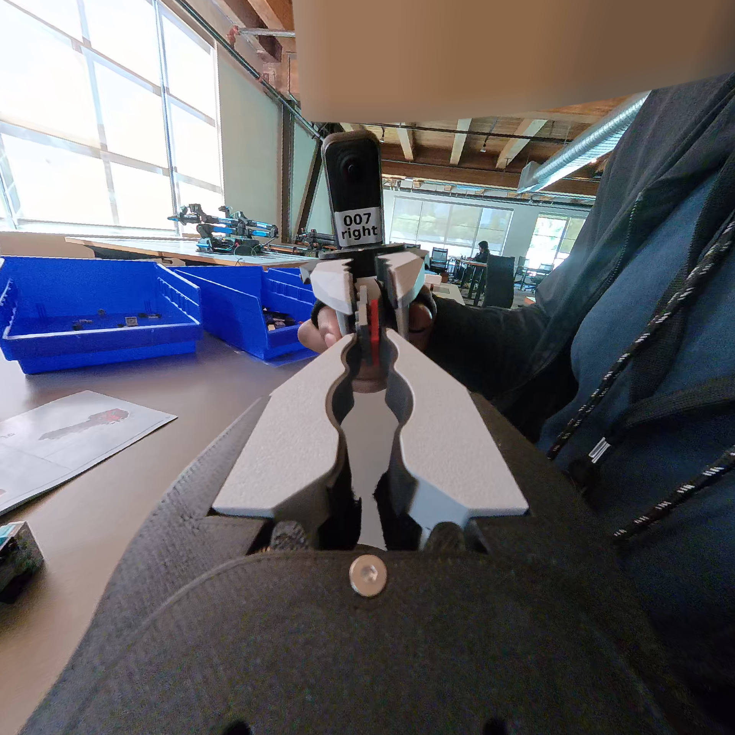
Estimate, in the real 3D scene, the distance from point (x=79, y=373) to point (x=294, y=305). Approximately 1.3 ft.
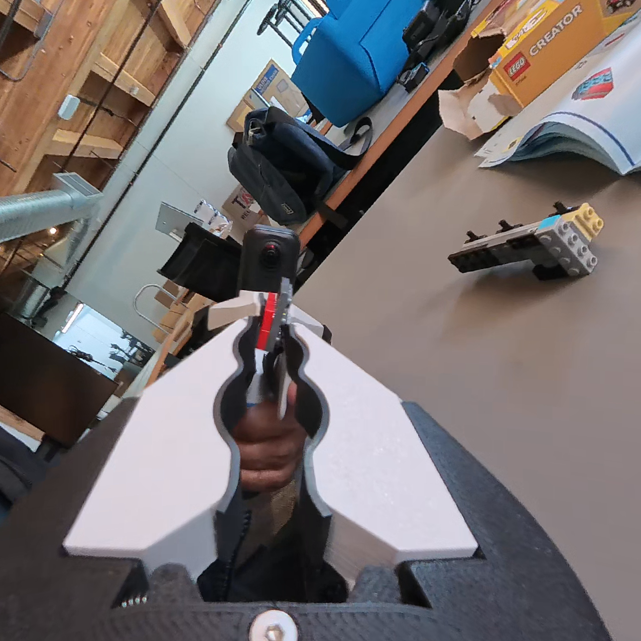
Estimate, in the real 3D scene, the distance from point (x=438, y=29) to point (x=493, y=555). Approximately 4.1 ft.
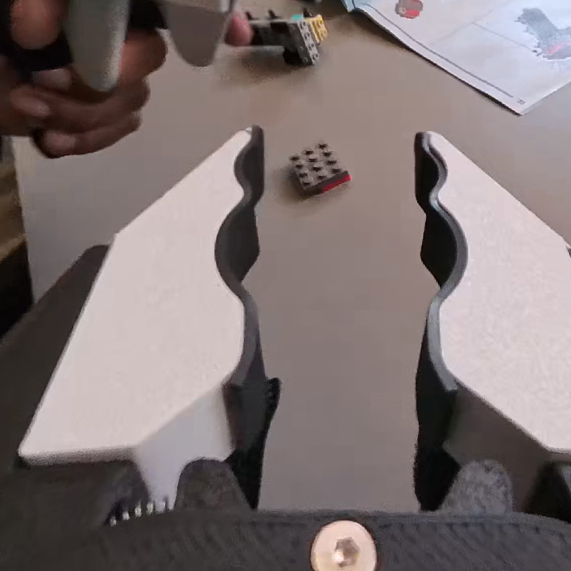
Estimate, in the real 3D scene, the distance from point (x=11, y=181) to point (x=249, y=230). Approximately 7.9 ft.
